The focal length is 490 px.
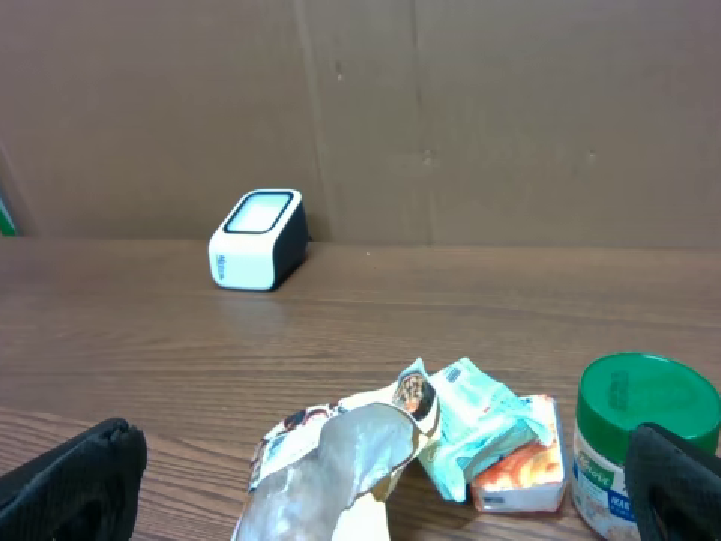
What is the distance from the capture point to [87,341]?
0.533m

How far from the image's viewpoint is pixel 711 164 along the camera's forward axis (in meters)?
0.496

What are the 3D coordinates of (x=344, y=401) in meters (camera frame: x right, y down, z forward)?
(-0.010, 0.088, 0.328)

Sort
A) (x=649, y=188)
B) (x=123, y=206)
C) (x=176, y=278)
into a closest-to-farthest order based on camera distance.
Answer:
(x=649, y=188)
(x=176, y=278)
(x=123, y=206)

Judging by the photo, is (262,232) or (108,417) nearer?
(108,417)

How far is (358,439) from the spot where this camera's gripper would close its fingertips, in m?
0.177

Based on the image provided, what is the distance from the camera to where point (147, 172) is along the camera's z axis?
0.786 meters

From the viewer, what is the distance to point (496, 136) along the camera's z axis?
566 mm

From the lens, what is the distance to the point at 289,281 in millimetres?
603

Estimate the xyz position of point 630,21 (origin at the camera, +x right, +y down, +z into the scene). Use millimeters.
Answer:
(274, -253, 472)

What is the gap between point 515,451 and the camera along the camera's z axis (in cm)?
27.6

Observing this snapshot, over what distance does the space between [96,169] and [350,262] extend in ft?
1.599

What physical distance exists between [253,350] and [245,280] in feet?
0.468

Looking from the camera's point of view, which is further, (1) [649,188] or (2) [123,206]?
(2) [123,206]

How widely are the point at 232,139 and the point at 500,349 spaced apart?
0.487 meters

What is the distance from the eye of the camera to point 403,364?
421mm

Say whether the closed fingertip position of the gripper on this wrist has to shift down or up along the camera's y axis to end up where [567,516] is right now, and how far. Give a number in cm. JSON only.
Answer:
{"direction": "down", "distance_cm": 10.5}

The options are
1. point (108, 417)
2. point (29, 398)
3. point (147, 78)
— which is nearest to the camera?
point (108, 417)

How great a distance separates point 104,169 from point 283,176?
1.094 feet

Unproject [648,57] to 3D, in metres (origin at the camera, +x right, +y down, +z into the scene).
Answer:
(0.297, -0.219, 0.478)

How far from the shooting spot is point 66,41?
0.736 meters

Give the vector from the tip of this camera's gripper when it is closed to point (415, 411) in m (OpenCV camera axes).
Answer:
(0.028, 0.053, 0.206)

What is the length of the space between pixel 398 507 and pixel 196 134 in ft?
1.985

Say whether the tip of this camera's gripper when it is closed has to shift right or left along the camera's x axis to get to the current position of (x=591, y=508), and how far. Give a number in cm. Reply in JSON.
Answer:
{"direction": "right", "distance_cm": 11.7}

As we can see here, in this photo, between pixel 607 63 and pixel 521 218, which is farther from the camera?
pixel 521 218

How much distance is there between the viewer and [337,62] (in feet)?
1.962

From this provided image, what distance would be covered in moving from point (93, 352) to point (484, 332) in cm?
39.2
